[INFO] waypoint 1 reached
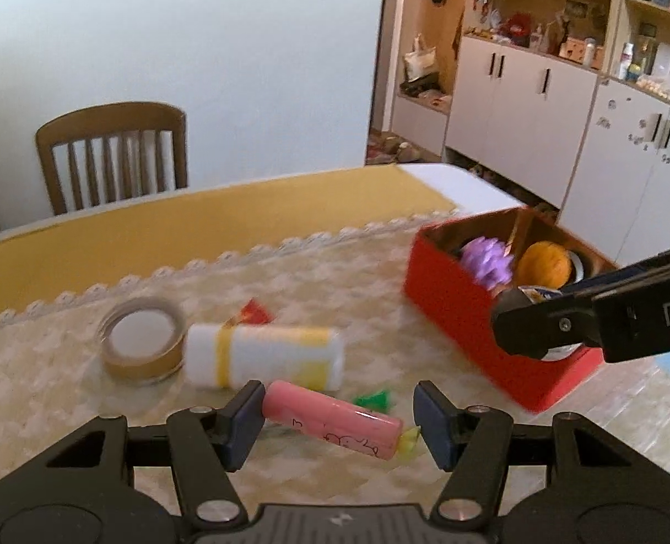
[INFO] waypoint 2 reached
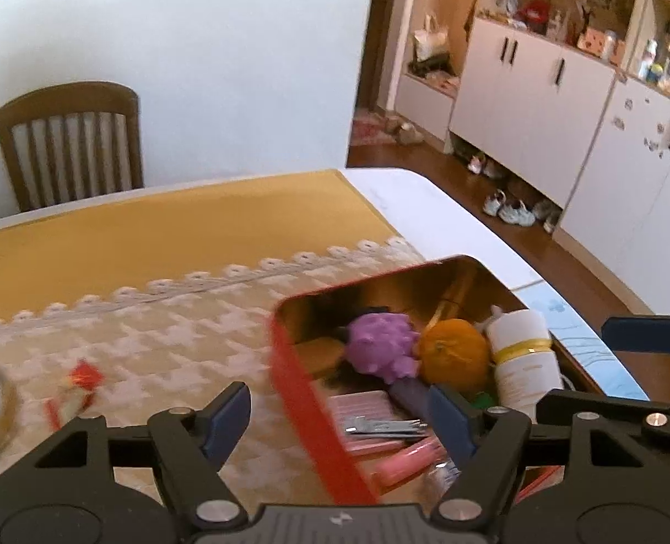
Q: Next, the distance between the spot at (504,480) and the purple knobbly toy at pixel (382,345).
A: 0.20m.
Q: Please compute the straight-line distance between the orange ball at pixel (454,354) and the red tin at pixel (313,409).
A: 0.11m.
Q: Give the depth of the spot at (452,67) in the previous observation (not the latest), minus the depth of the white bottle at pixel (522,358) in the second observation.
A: 2.44m.
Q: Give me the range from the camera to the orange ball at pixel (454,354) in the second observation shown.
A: 0.27m.
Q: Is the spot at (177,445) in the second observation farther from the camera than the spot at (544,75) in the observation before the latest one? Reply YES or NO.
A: NO.
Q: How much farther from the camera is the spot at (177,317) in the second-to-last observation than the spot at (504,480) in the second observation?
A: 0.24m.
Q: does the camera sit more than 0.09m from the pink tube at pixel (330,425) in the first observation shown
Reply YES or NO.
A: YES.
